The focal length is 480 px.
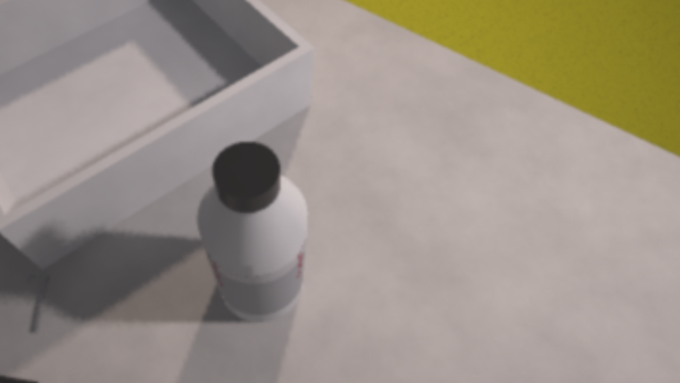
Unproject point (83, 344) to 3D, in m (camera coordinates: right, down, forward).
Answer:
(-0.164, 0.098, 0.284)

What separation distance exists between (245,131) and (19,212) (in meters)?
0.167

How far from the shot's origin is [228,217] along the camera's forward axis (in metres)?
0.216

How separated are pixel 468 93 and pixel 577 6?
132.8 cm

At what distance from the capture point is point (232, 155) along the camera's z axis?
21.0 centimetres

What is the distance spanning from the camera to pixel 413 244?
1.136 ft

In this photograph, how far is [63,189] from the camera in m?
0.275

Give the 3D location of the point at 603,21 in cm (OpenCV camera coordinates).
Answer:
(71.8, -46.8, 151.7)

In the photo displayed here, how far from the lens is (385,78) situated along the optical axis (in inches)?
16.83

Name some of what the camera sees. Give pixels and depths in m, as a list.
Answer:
- bin [108,87]: 0.393 m
- bottle [255,233]: 0.218 m

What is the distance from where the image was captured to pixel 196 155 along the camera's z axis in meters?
0.343

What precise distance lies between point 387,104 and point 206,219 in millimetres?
227

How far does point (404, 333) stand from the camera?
0.312m

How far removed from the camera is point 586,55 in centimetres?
143.9
